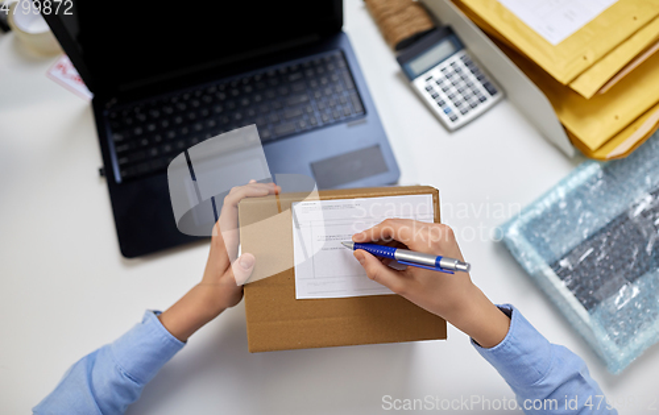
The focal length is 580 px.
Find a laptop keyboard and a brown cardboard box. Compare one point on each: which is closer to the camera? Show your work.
Laptop keyboard: pixel (233, 110), depth: about 80.1 cm
Brown cardboard box: pixel (318, 315), depth: about 61.5 cm
Compare the depths: 61.5 < 80.1
Answer: brown cardboard box
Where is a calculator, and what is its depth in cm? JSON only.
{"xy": [448, 78], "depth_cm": 83.8}
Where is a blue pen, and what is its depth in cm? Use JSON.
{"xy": [413, 257], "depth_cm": 57.2}
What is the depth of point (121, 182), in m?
0.78
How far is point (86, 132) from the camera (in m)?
0.83
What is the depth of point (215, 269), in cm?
68.8
